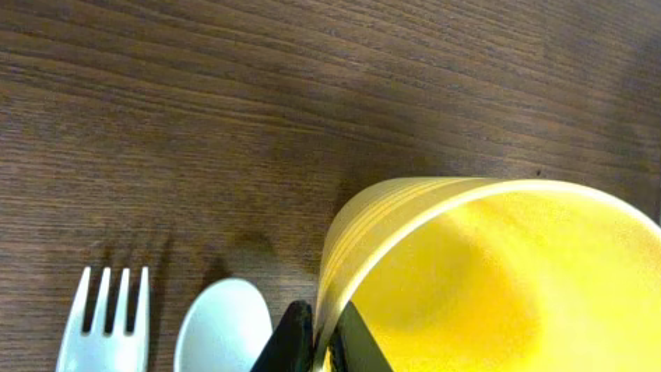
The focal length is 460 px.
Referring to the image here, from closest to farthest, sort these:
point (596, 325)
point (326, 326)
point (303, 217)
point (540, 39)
point (326, 326), point (596, 325), point (303, 217), point (540, 39)

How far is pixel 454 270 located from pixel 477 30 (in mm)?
106

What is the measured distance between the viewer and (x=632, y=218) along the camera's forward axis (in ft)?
0.352

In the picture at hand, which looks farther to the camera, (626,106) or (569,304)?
(626,106)

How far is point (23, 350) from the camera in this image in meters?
0.136

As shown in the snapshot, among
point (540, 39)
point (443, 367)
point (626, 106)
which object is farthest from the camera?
point (626, 106)

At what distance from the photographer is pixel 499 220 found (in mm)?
149

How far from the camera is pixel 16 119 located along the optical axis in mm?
130

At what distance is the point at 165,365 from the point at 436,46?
159 mm

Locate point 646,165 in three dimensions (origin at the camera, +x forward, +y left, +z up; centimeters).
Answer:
(25.0, -17.5, 1.1)

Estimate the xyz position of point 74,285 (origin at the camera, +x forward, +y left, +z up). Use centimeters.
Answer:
(14.1, 7.9, -3.1)

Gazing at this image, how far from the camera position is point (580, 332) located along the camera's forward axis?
13.0 centimetres

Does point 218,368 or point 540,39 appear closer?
point 218,368

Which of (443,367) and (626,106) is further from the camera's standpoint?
(626,106)

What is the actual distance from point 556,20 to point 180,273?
20.3 centimetres

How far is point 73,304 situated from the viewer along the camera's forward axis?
0.140 meters

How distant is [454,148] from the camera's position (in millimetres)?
196

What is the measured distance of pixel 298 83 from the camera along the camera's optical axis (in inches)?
6.48

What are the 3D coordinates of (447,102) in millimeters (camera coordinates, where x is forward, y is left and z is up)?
(193, -50, 36)

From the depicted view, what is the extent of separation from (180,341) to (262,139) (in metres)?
0.072

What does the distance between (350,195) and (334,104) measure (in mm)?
35

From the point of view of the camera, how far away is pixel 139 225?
147 mm

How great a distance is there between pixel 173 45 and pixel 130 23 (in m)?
0.014
